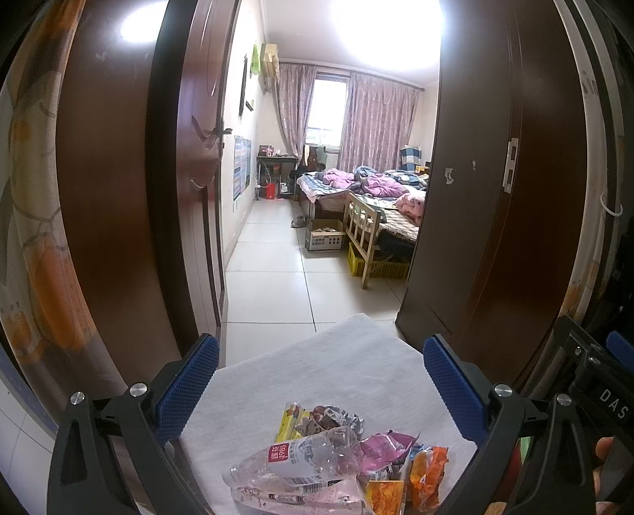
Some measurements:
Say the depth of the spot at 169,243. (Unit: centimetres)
47.4 centimetres
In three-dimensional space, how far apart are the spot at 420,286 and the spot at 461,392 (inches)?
44.5 inches
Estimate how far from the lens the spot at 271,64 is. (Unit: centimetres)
281.7 centimetres
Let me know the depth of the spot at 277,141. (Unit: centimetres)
434.3 centimetres
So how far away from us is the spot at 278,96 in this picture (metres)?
3.933 metres
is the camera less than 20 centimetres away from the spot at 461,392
yes
